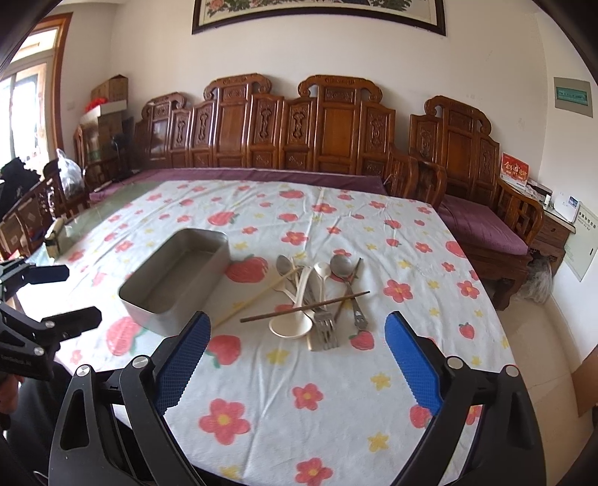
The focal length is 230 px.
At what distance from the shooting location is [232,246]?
0.47 m

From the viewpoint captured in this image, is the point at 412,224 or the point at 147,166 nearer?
the point at 412,224

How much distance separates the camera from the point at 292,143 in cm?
132.0

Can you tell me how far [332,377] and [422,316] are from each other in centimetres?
18.1

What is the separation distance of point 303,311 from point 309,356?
7.0 centimetres

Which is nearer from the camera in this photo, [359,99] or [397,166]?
[397,166]

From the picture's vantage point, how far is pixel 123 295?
0.913 feet

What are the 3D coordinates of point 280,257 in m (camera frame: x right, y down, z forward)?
(-0.030, 0.010, 0.413)

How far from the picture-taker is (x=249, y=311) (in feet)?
1.08

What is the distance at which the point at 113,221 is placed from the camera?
1.867 ft

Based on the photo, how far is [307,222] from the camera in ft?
1.84

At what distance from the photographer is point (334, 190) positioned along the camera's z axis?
29.79 inches

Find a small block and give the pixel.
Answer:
[55,233]

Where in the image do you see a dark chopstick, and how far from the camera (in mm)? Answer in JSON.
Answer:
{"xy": [304, 307], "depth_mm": 322}

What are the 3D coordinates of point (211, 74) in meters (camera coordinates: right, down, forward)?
(-0.626, -1.296, 1.217)

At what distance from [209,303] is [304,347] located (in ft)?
0.54

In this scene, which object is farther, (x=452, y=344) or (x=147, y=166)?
(x=147, y=166)

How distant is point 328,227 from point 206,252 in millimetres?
283

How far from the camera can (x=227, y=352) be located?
0.27 metres
